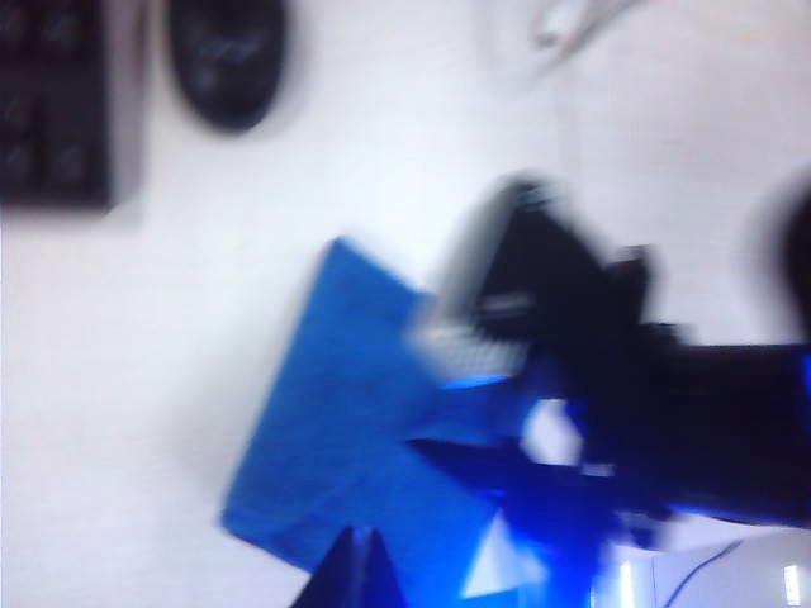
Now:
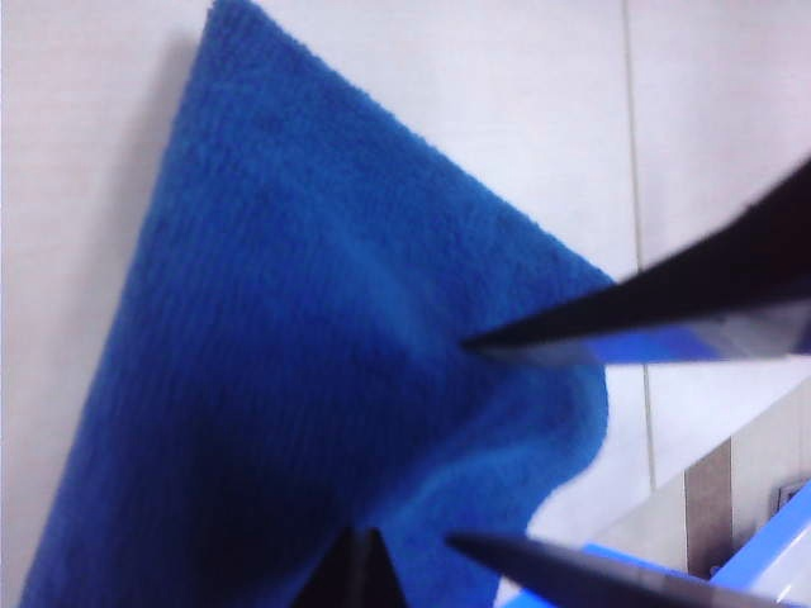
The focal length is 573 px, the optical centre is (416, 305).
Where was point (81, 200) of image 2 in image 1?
[277, 307]
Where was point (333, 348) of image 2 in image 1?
[365, 374]
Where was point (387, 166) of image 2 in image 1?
[406, 302]
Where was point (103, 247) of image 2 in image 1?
[281, 326]
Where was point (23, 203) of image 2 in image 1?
[256, 305]
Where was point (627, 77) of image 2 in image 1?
hidden
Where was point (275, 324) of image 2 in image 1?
[341, 359]
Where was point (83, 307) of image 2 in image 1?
[268, 350]
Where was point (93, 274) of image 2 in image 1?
[275, 337]
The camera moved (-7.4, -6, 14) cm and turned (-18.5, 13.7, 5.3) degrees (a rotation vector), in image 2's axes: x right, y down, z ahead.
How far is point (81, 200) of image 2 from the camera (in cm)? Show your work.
Match in image 1: (277, 307)
Lens distortion: small
With the camera's turn undone = (277, 307) rotated by (18.5, -13.7, -5.3) degrees = (98, 128)
Disparity in y = 128 - 200 = -72 px
Pixels from centre = 128 - 305 = -177 px
Depth = (focal length · move down - pixels from centre · move ahead) / disparity = (573 · (-6) - (-177) · 14) / (-72) = (-3438 - (-2478)) / (-72) = -960 / (-72) = 13.3 cm
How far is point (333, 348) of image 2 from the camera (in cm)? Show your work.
Match in image 1: (365, 374)
Lens distortion: small
With the camera's turn undone = (365, 374) rotated by (18.5, -13.7, -5.3) degrees = (217, 197)
Disparity in y = 197 - 348 = -151 px
Pixels from centre = 197 - 305 = -108 px
Depth = (focal length · move down - pixels from centre · move ahead) / disparity = (573 · (-6) - (-108) · 14) / (-151) = (-3438 - (-1512)) / (-151) = -1926 / (-151) = 12.8 cm
